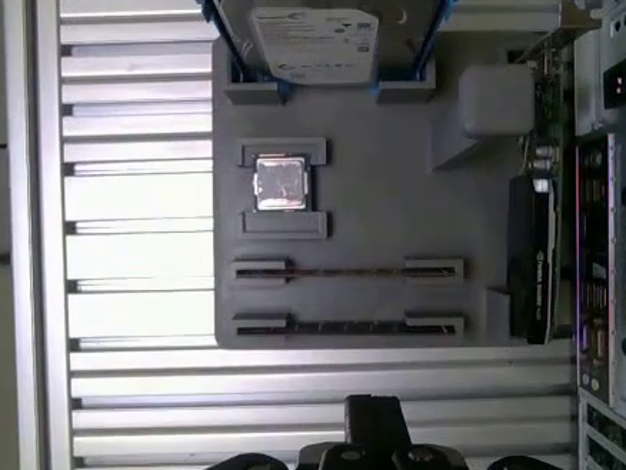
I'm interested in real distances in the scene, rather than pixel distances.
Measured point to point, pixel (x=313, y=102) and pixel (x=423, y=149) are 8 cm apart.
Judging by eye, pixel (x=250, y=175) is 36 cm from the camera.
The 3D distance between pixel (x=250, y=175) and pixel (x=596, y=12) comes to 24 cm.
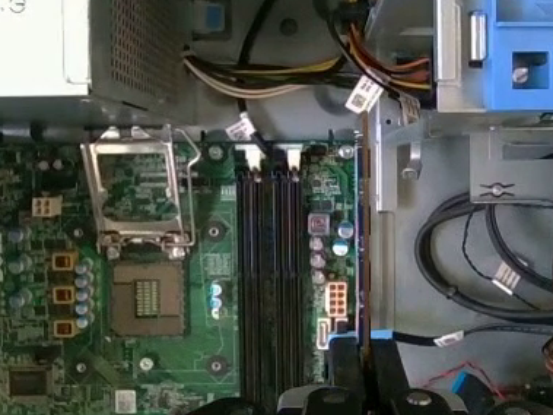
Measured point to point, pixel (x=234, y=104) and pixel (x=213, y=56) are 3 cm apart.
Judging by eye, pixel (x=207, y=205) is 32 cm from the camera.
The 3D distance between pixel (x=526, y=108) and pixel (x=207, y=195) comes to 20 cm.
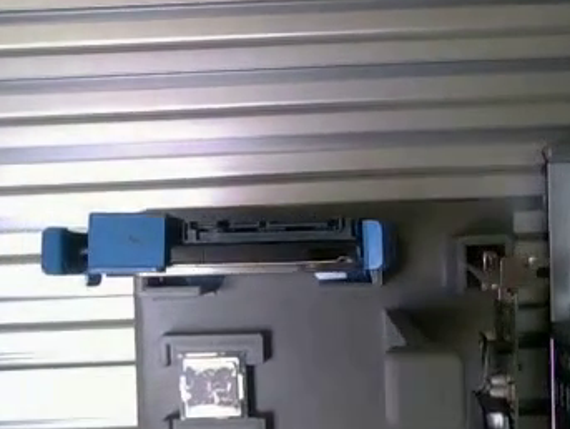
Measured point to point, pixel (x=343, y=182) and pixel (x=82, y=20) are 18 cm apart.
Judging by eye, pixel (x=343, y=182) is 38 cm from the camera.
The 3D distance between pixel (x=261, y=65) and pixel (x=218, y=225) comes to 18 cm.
